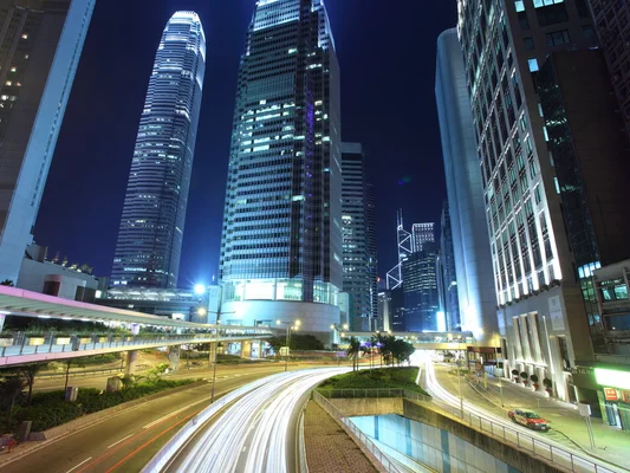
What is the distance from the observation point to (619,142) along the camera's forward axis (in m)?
49.8

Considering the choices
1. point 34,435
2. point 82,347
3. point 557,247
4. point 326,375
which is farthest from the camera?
point 326,375

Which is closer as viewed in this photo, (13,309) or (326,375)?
(13,309)

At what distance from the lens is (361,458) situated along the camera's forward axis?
22.2 metres

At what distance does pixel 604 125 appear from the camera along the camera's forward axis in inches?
1997

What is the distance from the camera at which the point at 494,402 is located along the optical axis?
45.8 m

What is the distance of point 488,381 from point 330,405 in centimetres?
5186

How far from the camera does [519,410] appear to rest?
34.9 m

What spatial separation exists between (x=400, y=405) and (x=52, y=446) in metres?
34.8

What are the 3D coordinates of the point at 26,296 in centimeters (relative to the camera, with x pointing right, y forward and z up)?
(-1829, 2043, -378)

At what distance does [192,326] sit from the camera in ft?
222

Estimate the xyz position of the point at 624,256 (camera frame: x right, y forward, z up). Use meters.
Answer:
(38.64, 44.29, -2.45)

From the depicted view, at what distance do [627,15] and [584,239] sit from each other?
35.6 m

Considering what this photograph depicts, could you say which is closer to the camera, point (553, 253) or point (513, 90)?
point (553, 253)

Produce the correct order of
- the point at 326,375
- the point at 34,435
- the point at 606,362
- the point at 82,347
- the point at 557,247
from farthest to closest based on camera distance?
the point at 326,375, the point at 557,247, the point at 606,362, the point at 82,347, the point at 34,435

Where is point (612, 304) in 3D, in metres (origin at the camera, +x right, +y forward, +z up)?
(34.38, 40.92, -7.89)

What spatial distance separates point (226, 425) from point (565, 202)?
54.2m

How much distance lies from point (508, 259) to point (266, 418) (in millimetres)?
65564

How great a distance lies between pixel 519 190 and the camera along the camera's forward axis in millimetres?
65522

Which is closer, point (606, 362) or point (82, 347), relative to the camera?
point (82, 347)

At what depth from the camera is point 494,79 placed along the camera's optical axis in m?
78.7

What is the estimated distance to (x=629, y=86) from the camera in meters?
50.9

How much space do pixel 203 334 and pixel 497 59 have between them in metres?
86.2
